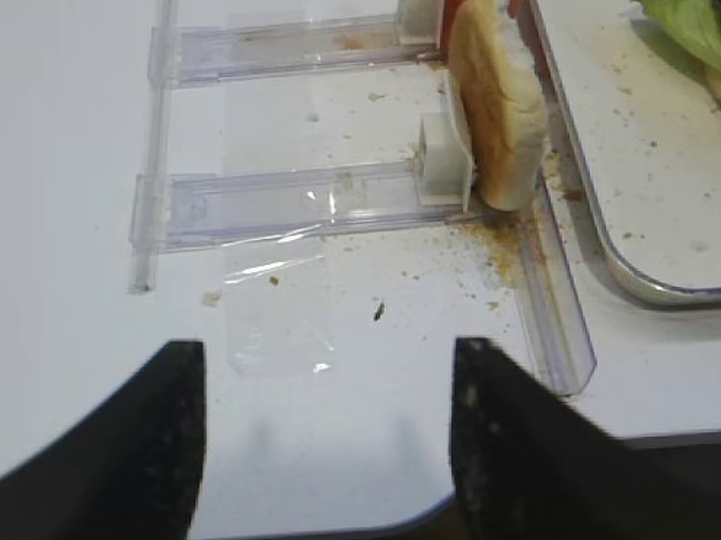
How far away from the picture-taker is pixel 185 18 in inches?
15.62

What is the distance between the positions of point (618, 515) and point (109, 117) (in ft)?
1.132

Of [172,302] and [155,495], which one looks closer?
[155,495]

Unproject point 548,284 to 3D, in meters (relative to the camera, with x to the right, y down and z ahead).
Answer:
(0.079, 0.006, 0.307)

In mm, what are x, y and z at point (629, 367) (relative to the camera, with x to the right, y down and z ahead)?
(105, 38, 290)

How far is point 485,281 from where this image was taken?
309 millimetres

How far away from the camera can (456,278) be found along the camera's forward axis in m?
0.310

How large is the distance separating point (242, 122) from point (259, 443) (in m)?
0.163

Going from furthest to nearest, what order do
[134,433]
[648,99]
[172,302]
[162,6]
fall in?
[162,6] → [648,99] → [172,302] → [134,433]

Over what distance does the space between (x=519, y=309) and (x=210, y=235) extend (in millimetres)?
140

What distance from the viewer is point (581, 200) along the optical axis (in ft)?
1.072

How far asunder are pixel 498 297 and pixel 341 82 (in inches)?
5.66

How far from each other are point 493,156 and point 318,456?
0.439 ft

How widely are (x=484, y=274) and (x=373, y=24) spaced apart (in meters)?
0.165

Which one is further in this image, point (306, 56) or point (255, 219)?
point (306, 56)

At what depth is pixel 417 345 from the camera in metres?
0.295

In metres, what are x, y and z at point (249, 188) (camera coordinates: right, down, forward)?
(-0.053, -0.039, 0.336)

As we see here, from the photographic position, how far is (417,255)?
316 mm

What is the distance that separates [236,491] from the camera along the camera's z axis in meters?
0.270

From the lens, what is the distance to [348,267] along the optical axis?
12.37 inches

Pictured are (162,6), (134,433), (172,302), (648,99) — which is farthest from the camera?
(162,6)

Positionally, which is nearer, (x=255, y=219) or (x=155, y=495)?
(x=155, y=495)

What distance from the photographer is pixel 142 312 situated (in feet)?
1.003
